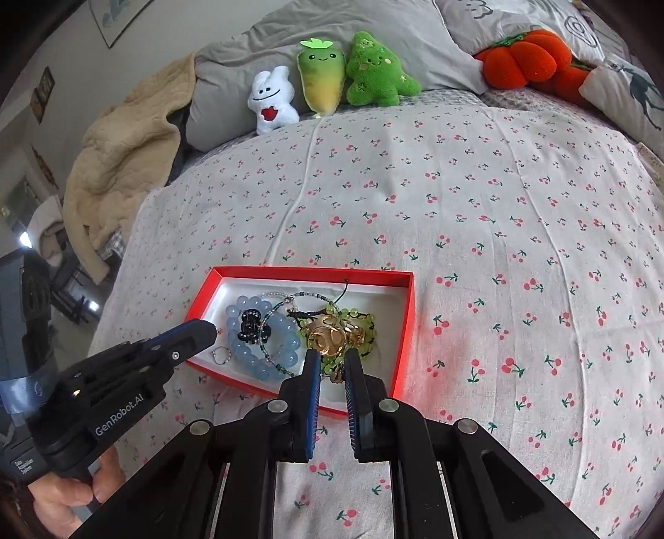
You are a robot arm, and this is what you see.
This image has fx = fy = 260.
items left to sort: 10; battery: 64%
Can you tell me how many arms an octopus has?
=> Eight arms
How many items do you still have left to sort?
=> 10 items
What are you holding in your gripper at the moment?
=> I'm not holding anything; there's nothing between my gripper's jaws.
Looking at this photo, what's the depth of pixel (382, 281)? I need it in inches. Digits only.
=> 6.6
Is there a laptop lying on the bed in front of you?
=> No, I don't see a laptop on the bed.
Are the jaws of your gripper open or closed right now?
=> Slightly open
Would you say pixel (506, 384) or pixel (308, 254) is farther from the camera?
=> pixel (308, 254)
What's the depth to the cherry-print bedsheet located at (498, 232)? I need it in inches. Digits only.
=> 7.9
